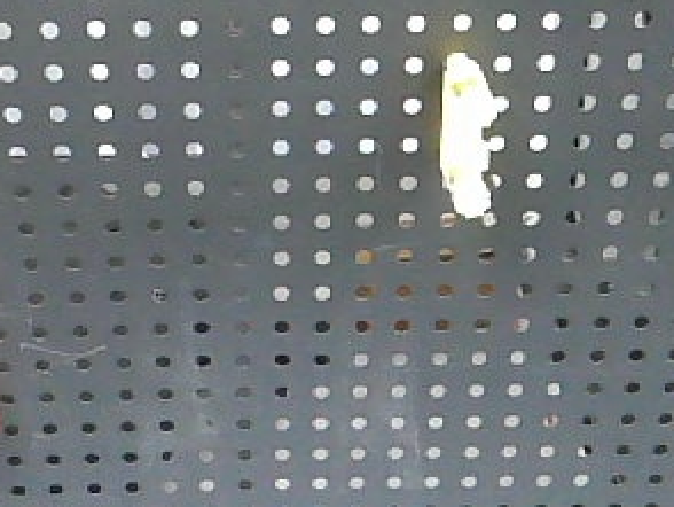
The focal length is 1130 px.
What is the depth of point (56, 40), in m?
0.39
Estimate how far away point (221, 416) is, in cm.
46.3
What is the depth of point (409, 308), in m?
0.44
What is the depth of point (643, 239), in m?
0.43
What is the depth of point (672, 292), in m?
0.45
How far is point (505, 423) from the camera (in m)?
0.47
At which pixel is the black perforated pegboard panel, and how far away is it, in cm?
(88, 150), 40.7 cm
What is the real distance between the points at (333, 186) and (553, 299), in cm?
10.0
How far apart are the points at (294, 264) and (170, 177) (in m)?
0.06
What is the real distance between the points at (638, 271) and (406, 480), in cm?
13.3
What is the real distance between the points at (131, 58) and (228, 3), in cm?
3.9
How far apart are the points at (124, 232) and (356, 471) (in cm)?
14.6
